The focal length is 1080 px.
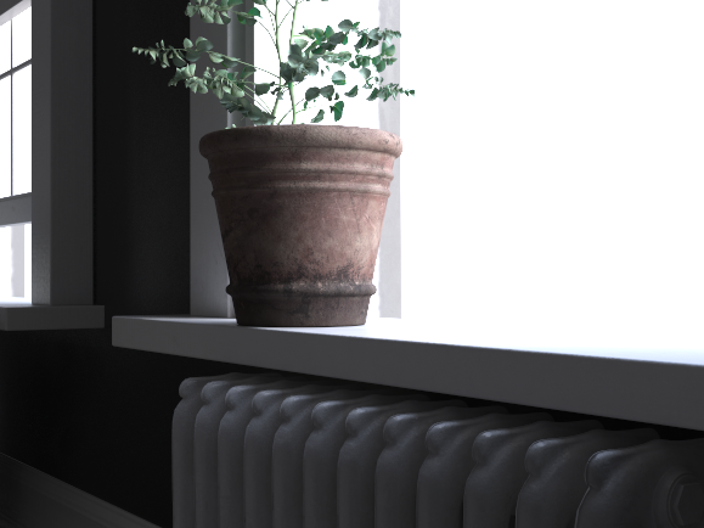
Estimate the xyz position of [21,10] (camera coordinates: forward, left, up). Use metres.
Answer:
(3.62, 1.12, 0.86)

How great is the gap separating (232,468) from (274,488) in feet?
0.52

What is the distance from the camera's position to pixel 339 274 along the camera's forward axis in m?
1.87

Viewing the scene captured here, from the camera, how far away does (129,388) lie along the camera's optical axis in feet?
9.97

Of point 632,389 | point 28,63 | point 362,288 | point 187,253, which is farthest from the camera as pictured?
point 28,63

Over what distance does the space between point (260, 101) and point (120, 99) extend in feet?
3.22

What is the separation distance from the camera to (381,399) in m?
1.61

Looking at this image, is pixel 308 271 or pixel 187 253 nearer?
pixel 308 271

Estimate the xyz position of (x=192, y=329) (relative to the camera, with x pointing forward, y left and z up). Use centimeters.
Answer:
(205, 30, -12)

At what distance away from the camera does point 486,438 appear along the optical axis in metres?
1.27

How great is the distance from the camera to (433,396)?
6.31 ft

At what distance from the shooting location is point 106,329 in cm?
318

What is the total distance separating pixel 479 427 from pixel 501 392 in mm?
58

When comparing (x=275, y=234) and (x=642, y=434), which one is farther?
(x=275, y=234)

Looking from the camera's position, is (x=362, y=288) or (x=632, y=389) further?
(x=362, y=288)

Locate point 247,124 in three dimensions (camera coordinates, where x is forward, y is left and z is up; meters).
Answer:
(2.26, 0.22, 0.29)

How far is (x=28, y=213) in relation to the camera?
3600 millimetres

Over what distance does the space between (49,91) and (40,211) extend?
0.36m

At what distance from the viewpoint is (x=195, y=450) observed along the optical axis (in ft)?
5.99

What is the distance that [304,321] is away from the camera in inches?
73.2

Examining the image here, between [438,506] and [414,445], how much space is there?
109 mm

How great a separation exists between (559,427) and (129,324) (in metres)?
1.22

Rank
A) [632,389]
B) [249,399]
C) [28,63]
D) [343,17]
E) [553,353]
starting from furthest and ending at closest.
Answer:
[28,63] > [343,17] > [249,399] > [553,353] > [632,389]
